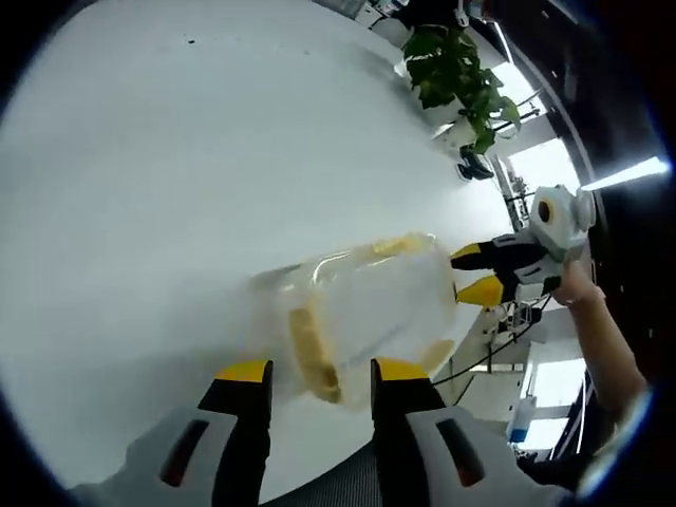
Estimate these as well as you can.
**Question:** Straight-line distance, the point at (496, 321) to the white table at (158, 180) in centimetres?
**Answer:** about 419.0 cm

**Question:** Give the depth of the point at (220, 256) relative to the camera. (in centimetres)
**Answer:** about 16.1 cm

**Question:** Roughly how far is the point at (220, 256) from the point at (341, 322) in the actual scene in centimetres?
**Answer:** about 12.4 cm

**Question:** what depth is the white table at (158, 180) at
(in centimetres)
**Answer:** about 13.6 cm

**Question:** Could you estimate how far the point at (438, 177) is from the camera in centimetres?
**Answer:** about 43.6 cm

